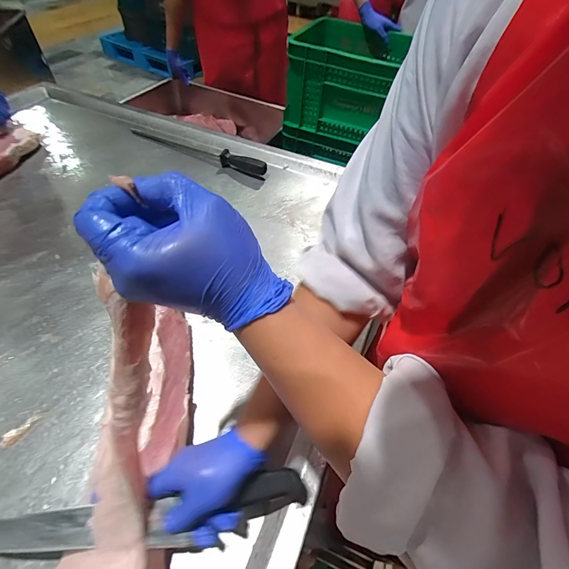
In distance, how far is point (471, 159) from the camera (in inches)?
7.80

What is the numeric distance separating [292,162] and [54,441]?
2.426 feet

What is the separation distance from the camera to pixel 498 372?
18.2 centimetres

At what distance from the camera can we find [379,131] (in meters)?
0.299

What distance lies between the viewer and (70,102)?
103.2cm

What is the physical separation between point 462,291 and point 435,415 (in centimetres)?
9.3

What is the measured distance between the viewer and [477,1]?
0.193 metres

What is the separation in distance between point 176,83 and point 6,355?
1.446m

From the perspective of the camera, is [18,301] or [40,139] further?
[40,139]

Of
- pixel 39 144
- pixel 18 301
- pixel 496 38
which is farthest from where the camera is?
pixel 39 144

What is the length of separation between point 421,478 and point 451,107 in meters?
0.228

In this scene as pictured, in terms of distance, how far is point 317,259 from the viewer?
36.5cm

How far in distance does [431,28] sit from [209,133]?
783 millimetres

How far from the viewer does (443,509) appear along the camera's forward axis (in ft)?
0.550

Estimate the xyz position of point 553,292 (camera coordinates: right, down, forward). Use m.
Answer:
(0.144, 0.004, 0.175)

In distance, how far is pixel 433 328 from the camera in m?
0.274

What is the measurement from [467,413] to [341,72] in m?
1.099

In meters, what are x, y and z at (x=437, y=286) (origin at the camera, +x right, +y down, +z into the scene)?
(0.118, 0.001, 0.254)

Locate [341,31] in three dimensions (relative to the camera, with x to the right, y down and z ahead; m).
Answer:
(0.216, -0.959, 1.257)

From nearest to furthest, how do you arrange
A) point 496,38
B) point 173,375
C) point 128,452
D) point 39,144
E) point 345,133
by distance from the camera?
point 496,38 < point 128,452 < point 173,375 < point 39,144 < point 345,133

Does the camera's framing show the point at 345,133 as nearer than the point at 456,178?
No

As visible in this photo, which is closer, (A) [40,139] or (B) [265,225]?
(B) [265,225]

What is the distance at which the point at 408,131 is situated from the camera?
0.261m
